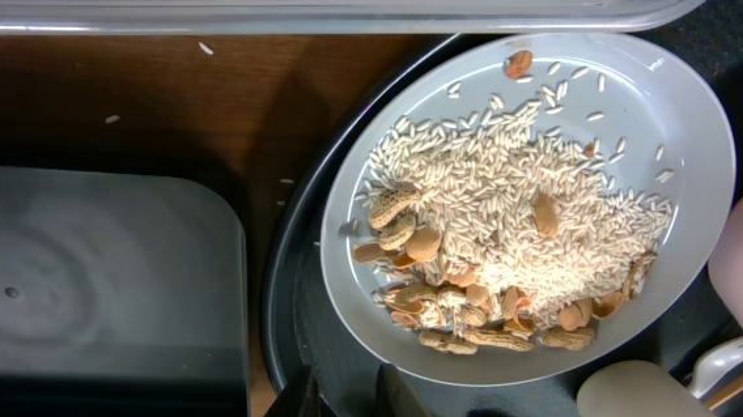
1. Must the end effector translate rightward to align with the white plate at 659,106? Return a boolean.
True
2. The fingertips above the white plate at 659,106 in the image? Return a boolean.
False
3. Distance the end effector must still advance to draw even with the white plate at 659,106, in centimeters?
11.5 cm
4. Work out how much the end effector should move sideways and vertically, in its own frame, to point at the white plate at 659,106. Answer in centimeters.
Right by 13.2 cm and up by 4.3 cm
